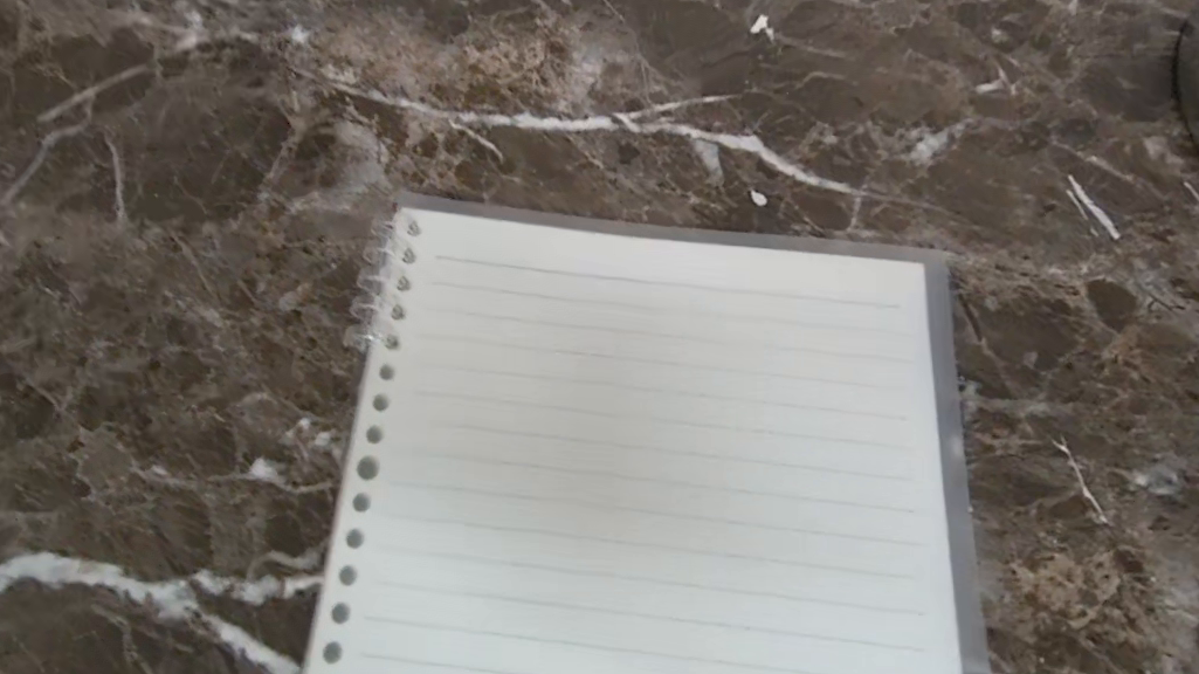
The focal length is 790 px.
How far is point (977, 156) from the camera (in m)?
0.289
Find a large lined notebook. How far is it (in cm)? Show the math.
Position in the image: (650, 626)
Edges: (325, 592), (978, 607)
Size in pixels = sqrt((978 - 325)^2 + (607 - 592)^2) = 653 px
Real size ≈ 18.7 cm
Distance = focal length * real size / size in pixels = 790 * 18.7 / 653 = 22.6 cm
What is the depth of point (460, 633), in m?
0.222
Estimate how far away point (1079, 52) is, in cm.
30.9
